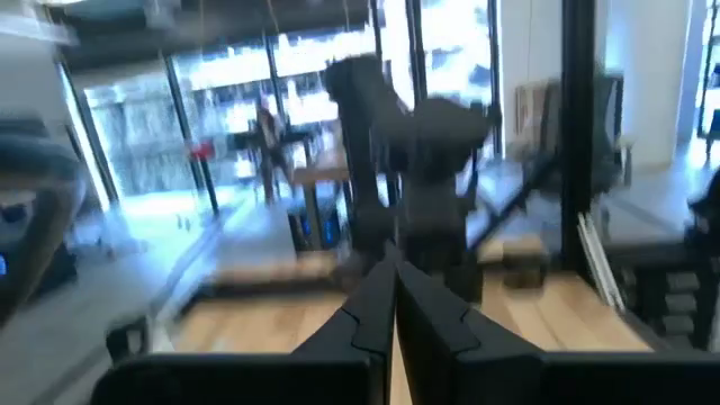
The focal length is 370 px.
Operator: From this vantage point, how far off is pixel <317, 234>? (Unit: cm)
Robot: 201 cm.
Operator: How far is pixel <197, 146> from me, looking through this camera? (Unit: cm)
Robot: 438 cm.
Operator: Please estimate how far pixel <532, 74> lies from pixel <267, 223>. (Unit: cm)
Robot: 321 cm.
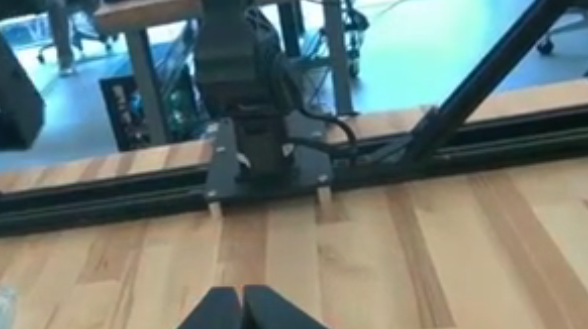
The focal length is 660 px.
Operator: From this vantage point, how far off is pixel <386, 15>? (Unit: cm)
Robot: 406 cm.
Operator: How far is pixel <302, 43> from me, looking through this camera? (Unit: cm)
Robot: 329 cm.
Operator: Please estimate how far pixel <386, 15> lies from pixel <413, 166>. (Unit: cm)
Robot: 356 cm.
